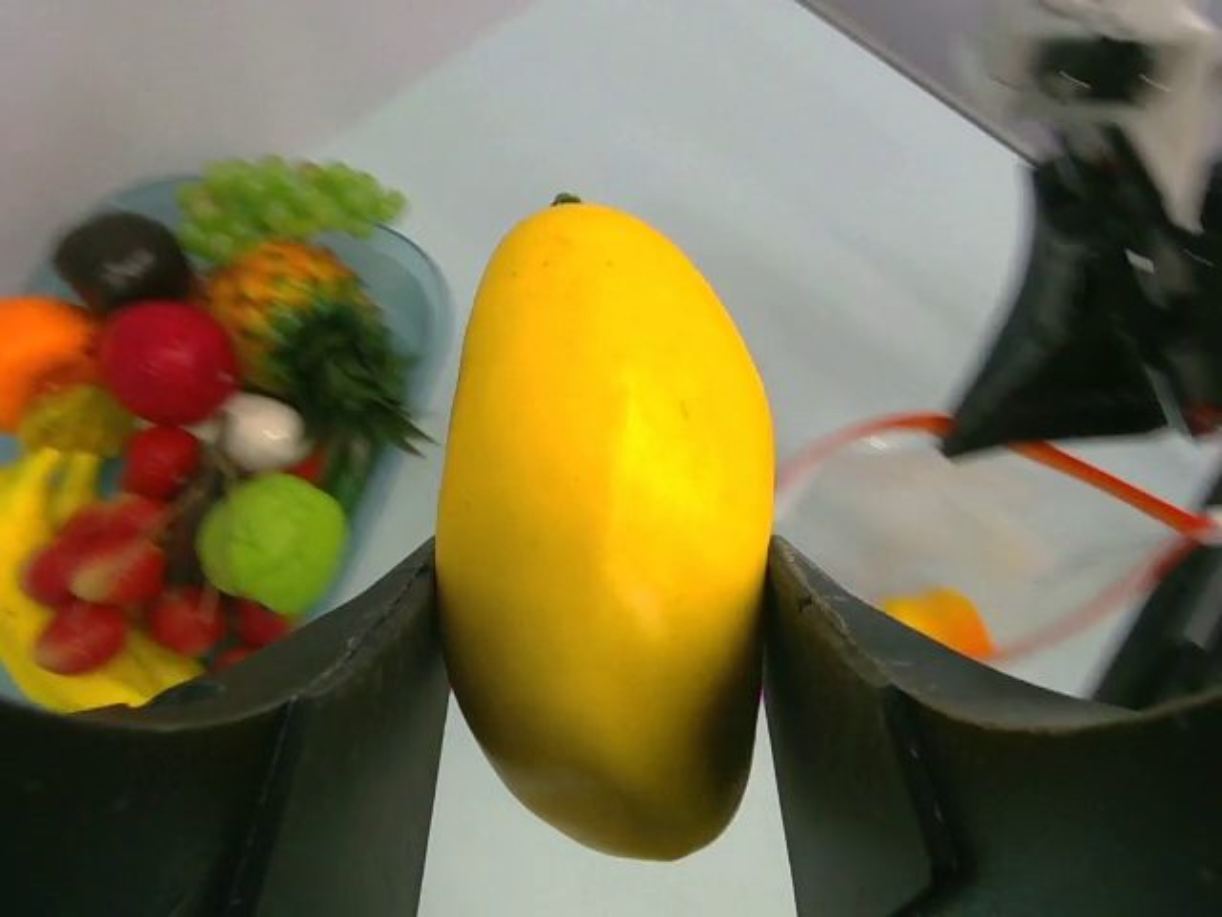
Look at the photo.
<question>In three-dimensional space, how far apart are the pineapple @ (x=306, y=325) and the yellow mango @ (x=602, y=516)?</question>
<answer>about 0.375 metres</answer>
<question>Does the yellow mango measure less than 0.1 metres from side to side?</question>
<answer>yep</answer>
<question>Please tell me the depth of the dark fruit as seen from the camera.</question>
<answer>about 0.397 metres</answer>
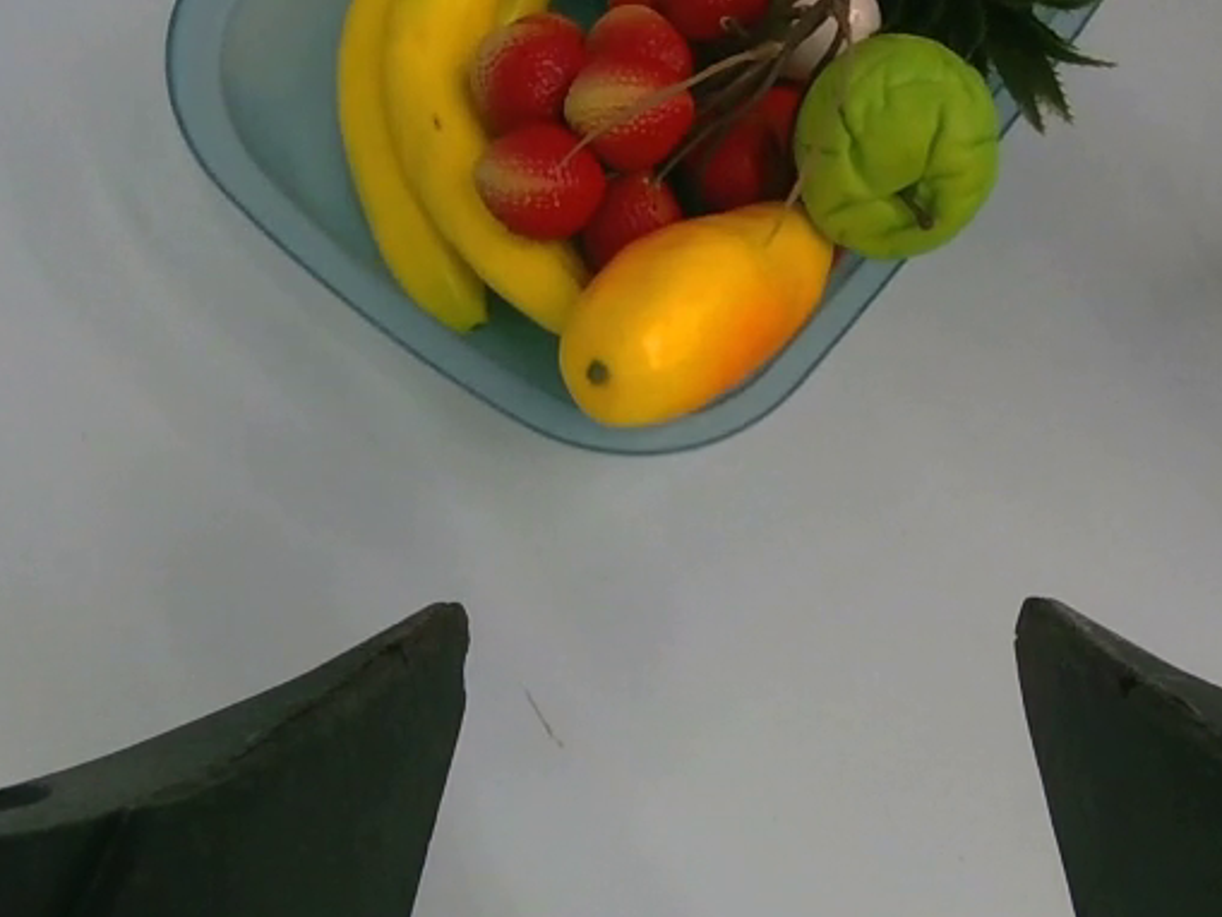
<question>In three-dimensional space, how far apart are the mango @ (x=697, y=313) and the apple @ (x=894, y=145)?</question>
<answer>about 0.084 metres</answer>
<question>Does the apple measure less than 0.12 metres from side to side?</question>
<answer>yep</answer>
<question>Please tell me the depth of the food as seen from the camera.</question>
<answer>about 0.342 metres</answer>
